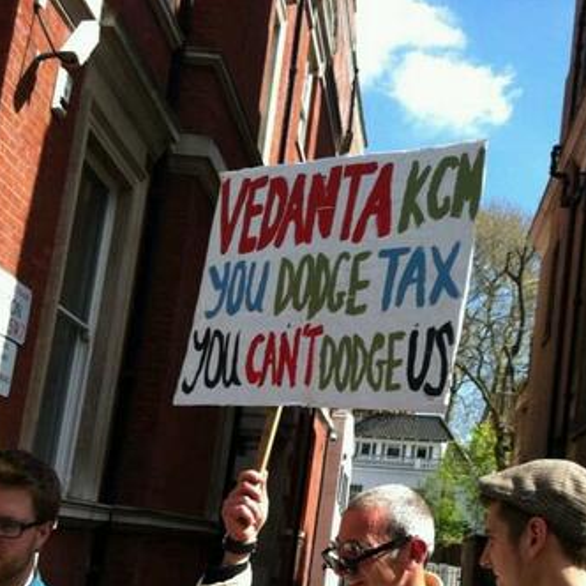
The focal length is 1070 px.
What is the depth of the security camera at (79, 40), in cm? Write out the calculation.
Opposite edges: (98, 21), (66, 64)
Real span ≈ 34.9 cm
Span in the image = √((98 − 66)² + (64 − 21)²) = 54 px
Distance from the camera = focal length × real span / span in the image = 1070 × 34.9 / 54 = 691.5 cm
